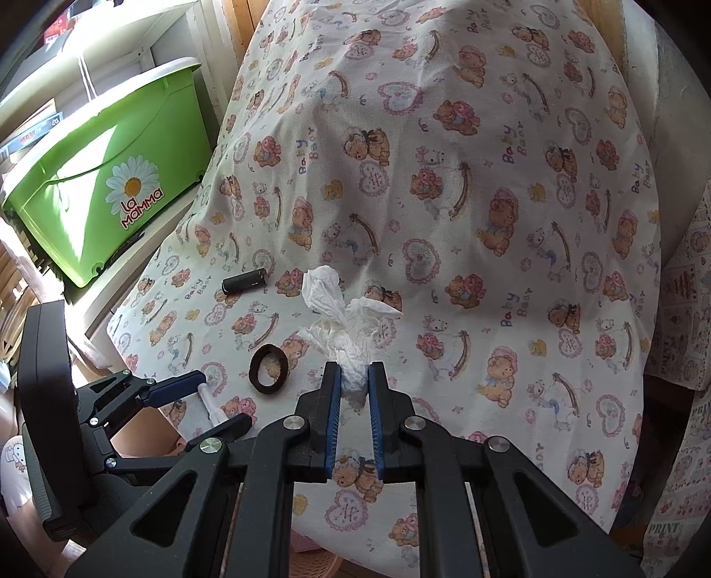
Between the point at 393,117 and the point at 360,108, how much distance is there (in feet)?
0.09

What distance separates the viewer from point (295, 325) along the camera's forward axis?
0.23m

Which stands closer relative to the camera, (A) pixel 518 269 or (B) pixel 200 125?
(A) pixel 518 269

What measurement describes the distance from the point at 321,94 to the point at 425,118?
8.3 cm

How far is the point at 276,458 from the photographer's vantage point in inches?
2.44

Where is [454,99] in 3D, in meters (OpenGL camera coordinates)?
(0.070, 0.141, -0.146)

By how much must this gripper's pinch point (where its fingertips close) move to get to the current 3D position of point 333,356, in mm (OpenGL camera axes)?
(-12, 9, -1)

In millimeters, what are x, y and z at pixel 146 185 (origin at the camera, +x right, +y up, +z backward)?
(-380, 208, -357)

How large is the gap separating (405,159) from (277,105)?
0.15 m

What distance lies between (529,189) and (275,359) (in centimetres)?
23.8

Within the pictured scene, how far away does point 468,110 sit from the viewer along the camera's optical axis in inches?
5.75

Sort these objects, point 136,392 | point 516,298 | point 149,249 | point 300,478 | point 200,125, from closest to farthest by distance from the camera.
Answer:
point 300,478 → point 136,392 → point 516,298 → point 149,249 → point 200,125

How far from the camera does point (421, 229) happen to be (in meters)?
0.20

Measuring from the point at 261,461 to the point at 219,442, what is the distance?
16 mm

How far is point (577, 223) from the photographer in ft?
0.54

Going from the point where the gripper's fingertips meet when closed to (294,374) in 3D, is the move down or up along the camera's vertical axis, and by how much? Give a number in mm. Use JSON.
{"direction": "down", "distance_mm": 20}

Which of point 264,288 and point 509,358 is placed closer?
point 509,358

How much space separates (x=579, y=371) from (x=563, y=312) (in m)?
0.05

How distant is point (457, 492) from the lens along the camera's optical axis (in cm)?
4.8

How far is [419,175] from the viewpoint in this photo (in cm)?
17.5

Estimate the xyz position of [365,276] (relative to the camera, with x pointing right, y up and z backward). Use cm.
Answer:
(0.9, 2.0, -23.0)

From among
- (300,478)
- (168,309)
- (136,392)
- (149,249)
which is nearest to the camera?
(300,478)

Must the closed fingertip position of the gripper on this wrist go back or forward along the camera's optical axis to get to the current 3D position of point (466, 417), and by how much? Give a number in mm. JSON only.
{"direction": "forward", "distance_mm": 28}

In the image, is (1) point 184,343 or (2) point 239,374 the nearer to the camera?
(2) point 239,374

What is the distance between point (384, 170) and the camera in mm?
184

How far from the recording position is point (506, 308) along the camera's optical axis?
0.20 meters

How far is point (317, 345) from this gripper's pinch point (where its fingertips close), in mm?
26
